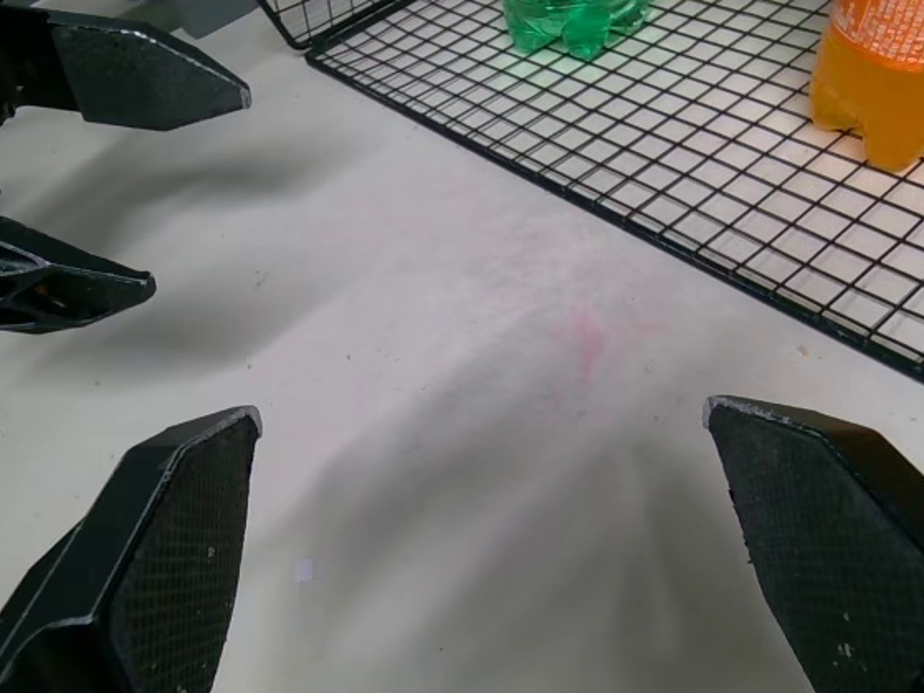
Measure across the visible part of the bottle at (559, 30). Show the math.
Physical span ≈ 5.0 cm
Opposite edges: (509, 30), (633, 30)
Span in pixels = 633 - 509 = 124 px
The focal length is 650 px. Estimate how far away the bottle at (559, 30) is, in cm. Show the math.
Depth = focal length · physical span / span in pixels = 650 · 5.0 / 124 = 26.2 cm
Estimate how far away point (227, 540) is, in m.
0.09
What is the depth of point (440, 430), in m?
0.17
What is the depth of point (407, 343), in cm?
18.7
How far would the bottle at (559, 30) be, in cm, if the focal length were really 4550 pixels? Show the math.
Depth = focal length · physical span / span in pixels = 4550 · 5.0 / 124 = 183.5 cm
